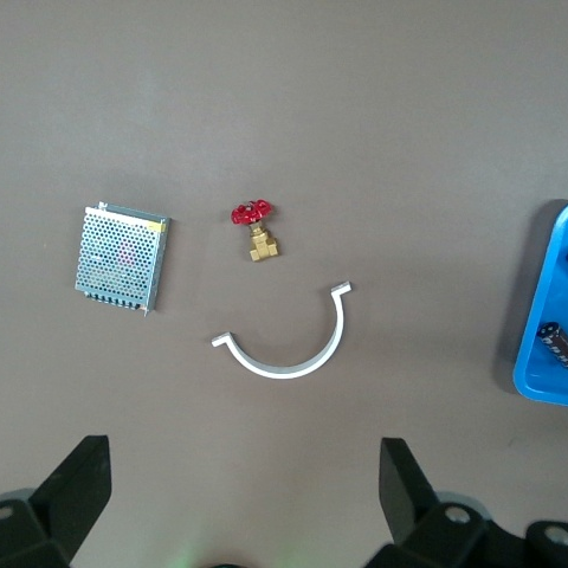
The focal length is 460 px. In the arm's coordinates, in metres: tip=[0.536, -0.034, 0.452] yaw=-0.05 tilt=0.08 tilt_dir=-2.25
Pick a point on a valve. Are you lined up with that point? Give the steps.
Valve: pixel (250, 213)
Going straight down, the gripper lands at: (282, 282)
Offset right in the image ≈ -0.037 m
Offset up in the image ≈ 0.092 m
Image right, in the arm's axes = (cos(yaw), sin(yaw)) = (cos(-0.05), sin(-0.05)) = (0.999, -0.050)
Image up, in the arm's axes = (-sin(yaw), cos(yaw)) = (0.050, 0.999)
Move = offset right * image right + offset up * image up = -0.037 * (0.999, -0.050) + 0.092 * (0.050, 0.999) = (-0.032, 0.094) m
Goal = tip + move = (0.536, -0.034) + (-0.032, 0.094) = (0.504, 0.060) m
Length of the move = sqrt((-0.032)^2 + 0.094^2) = 0.099 m
Lined up (within 0.02 m)? 0.099 >= 0.02, so no
